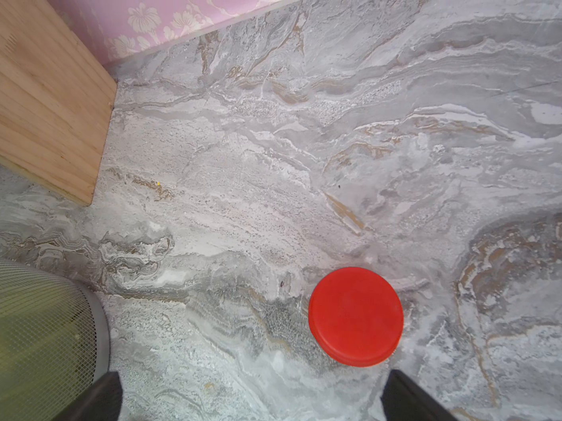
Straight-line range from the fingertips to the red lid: 13 cm.
